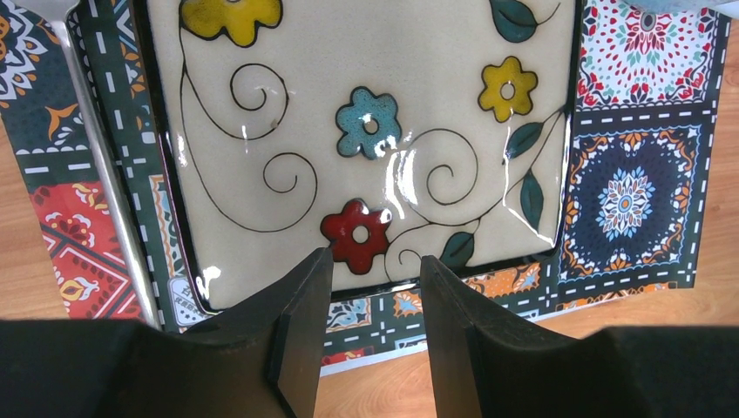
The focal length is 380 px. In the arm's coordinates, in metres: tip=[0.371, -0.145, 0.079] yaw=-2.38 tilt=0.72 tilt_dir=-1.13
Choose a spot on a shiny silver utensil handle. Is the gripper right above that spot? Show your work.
Shiny silver utensil handle: pixel (118, 208)
Going straight down, the gripper lands at: (348, 228)
Error right in the image: about -0.109 m
Error up in the image: about 0.014 m
Image right, in the arm's axes = (cos(yaw), sin(yaw)) = (cos(-2.38), sin(-2.38)) = (-0.724, -0.690)
Image up, in the arm's axes = (-sin(yaw), cos(yaw)) = (0.690, -0.724)
Move = error right * image right + error up * image up = -0.109 * (-0.724, -0.690) + 0.014 * (0.690, -0.724) = (0.089, 0.065) m
New position = tip + move = (0.371, -0.145) + (0.089, 0.065) = (0.460, -0.080) m
Distance to move = sqrt(0.089^2 + 0.065^2) = 0.110 m
Lined up (within 0.02 m)? 0.110 >= 0.02, so no
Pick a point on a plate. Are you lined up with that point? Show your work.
Plate: pixel (362, 117)
Going straight down, the gripper lands at: (348, 228)
Error right in the image: about 0.008 m
Error up in the image: about 0.057 m
Image right, in the arm's axes = (cos(yaw), sin(yaw)) = (cos(-2.38), sin(-2.38)) = (-0.724, -0.690)
Image up, in the arm's axes = (-sin(yaw), cos(yaw)) = (0.690, -0.724)
Move = error right * image right + error up * image up = 0.008 * (-0.724, -0.690) + 0.057 * (0.690, -0.724) = (0.034, -0.047) m
New position = tip + move = (0.371, -0.145) + (0.034, -0.047) = (0.405, -0.192) m
Distance to move = sqrt(0.034^2 + (-0.047)^2) = 0.058 m
Lined up (within 0.02 m)? 0.058 >= 0.02, so no
